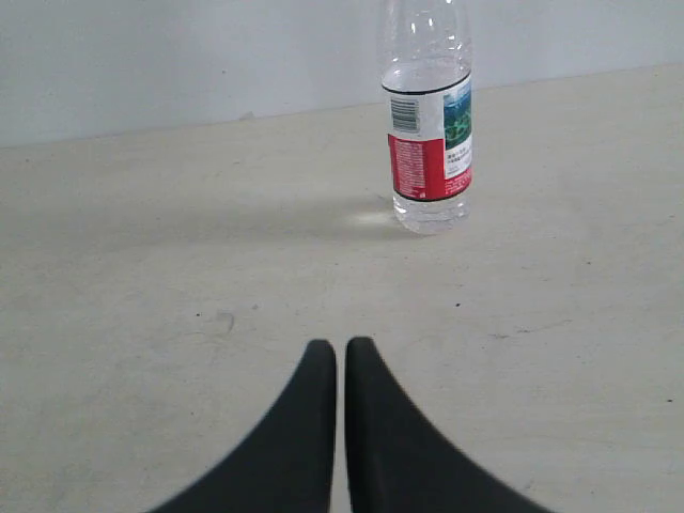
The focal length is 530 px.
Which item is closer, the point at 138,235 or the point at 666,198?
the point at 666,198

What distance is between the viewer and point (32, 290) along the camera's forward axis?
464 millimetres

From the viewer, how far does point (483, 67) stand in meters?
0.631

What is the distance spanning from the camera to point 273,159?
1.943ft

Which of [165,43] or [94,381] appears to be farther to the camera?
[165,43]

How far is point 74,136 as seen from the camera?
2.422 feet

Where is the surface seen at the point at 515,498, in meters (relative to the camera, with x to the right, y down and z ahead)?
(0.020, 0.030, 0.060)

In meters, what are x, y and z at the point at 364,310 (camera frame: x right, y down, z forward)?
(0.018, 0.055, 0.377)

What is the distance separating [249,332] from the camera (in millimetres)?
377

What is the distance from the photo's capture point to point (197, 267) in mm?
451

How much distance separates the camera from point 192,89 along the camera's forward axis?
67.9 centimetres

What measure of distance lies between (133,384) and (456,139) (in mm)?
283

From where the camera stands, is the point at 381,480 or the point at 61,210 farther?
the point at 61,210

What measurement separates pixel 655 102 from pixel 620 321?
1.066ft

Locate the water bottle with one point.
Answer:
(428, 139)

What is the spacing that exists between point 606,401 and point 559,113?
360mm

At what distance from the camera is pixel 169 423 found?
1.069 ft

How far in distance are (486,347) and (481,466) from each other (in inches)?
3.10
